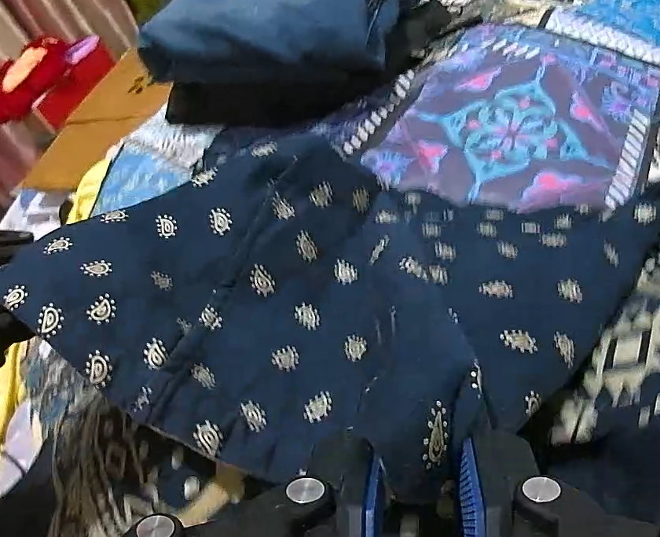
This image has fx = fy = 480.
The estimated depth of the spot at 603,308 from the camera is 16.3 cm.
Of the two, the spot at 425,148 and the spot at 361,459, the one nearest the camera is the spot at 361,459.
Measured in 3D, the distance from the spot at 425,148 to the spot at 175,385 is 25.8 cm.
Between the spot at 267,33 and the spot at 175,385, the more distant from the lens is the spot at 267,33.
A string stretched from the spot at 459,111 to the spot at 361,459 would measure 32.8 cm.
